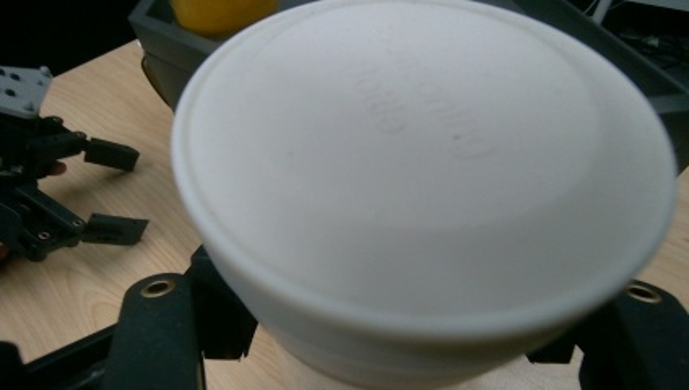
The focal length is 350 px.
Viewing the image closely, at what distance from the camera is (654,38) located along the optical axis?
1.887 m

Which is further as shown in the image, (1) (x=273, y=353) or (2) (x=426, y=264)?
(1) (x=273, y=353)

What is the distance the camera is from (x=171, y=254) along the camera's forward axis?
0.937 ft

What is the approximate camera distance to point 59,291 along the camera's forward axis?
0.269 m

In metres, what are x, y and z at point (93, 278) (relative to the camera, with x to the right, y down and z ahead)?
(-0.197, 0.066, 0.275)

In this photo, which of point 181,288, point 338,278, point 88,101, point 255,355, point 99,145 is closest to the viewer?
point 338,278

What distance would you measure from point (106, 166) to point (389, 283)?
40.1cm

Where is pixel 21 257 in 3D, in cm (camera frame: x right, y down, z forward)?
(-26.9, 5.2, 29.3)

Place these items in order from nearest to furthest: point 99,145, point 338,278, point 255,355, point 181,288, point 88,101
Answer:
point 338,278 < point 181,288 < point 255,355 < point 99,145 < point 88,101

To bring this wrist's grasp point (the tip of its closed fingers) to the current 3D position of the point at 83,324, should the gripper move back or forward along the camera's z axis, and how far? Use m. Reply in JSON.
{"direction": "forward", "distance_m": 0.139}

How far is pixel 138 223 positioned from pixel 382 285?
0.930 ft

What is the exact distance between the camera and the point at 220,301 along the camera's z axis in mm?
84

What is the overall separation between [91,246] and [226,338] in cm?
27.9

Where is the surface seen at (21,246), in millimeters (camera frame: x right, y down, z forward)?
(-223, 36, 243)

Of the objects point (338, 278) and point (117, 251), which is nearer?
point (338, 278)

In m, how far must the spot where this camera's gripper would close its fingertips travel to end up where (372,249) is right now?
0.055

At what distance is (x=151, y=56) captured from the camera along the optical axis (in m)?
0.237

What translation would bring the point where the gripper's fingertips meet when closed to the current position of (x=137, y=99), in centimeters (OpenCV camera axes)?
(-27.1, -12.7, 33.3)

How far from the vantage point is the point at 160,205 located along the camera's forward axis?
1.058 ft

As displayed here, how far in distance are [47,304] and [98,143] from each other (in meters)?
0.144

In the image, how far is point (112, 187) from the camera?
1.123 ft

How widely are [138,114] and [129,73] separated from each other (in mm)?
114

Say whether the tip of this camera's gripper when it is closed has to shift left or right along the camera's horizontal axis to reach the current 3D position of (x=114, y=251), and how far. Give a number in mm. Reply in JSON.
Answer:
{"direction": "left", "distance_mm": 199}

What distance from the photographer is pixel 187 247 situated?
0.946ft

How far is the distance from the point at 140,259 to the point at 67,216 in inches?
2.35

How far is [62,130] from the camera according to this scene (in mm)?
316
